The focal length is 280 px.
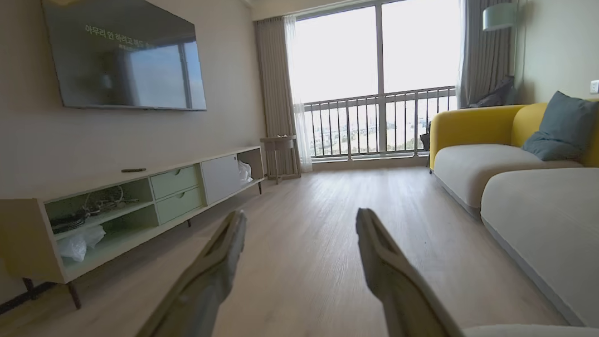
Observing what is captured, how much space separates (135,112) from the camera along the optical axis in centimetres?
167.9

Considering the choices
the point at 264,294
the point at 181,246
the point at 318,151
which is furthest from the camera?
the point at 318,151

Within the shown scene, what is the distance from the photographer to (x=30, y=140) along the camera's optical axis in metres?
1.17

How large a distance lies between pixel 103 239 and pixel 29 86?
2.506ft

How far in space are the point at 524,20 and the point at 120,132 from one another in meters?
3.21

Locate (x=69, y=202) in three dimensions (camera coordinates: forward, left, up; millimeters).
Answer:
(1204, 1030, -152)

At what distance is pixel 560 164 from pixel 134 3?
244.3 cm

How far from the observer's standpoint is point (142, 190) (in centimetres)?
139.4

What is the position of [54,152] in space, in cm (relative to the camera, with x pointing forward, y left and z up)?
(126.2, 115.0, 7.6)

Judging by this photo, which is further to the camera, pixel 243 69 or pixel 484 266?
pixel 243 69

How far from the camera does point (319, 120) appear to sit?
3431mm

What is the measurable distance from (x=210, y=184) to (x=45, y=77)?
38.83 inches

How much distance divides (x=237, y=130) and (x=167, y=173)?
1.34 metres

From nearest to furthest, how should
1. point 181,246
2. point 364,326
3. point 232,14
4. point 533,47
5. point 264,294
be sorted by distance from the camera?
point 364,326, point 264,294, point 181,246, point 533,47, point 232,14

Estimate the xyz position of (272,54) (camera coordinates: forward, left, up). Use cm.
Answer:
(318.8, 31.2, 131.9)

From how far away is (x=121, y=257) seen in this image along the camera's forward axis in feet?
4.98

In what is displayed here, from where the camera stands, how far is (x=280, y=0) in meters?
3.11

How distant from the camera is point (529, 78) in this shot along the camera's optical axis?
2255 millimetres

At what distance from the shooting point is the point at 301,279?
3.765 ft

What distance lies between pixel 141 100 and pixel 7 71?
618 millimetres

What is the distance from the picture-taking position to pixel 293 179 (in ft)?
9.79

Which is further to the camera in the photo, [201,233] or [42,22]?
[201,233]

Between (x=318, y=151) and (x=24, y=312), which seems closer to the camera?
(x=24, y=312)
